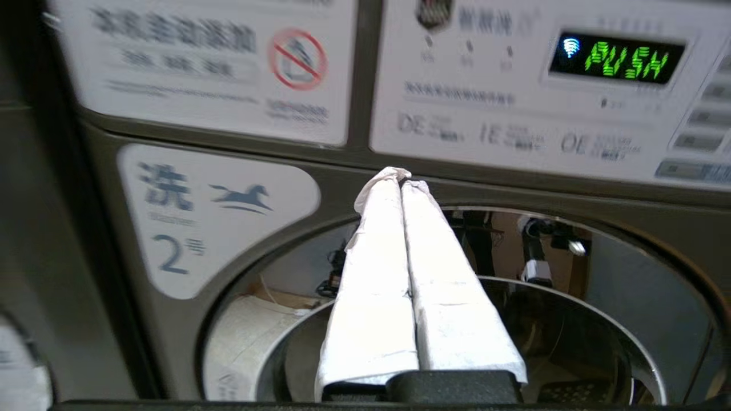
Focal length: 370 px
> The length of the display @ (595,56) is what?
2.7 in.
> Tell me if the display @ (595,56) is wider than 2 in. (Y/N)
N.
